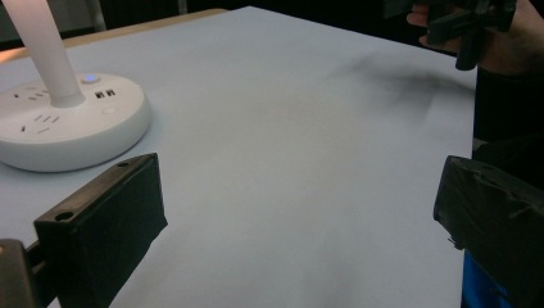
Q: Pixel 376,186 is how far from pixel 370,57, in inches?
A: 12.5 inches.
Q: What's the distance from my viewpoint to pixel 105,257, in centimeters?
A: 6.6 centimeters.
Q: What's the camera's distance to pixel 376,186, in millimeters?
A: 225 millimeters.
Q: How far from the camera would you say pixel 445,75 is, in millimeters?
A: 434 millimeters.
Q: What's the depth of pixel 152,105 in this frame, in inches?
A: 11.3 inches.
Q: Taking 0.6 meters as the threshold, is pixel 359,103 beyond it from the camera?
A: No.
